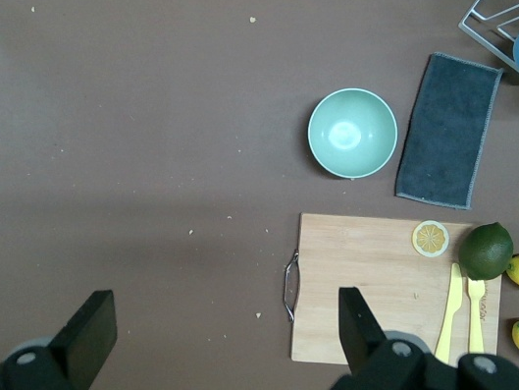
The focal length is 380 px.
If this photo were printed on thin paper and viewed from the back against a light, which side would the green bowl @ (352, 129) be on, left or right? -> left
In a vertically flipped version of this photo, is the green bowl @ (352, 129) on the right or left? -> right
